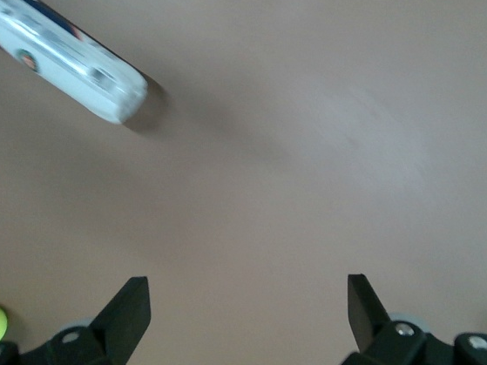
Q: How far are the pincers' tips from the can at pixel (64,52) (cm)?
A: I'd put it at 37.0 cm.
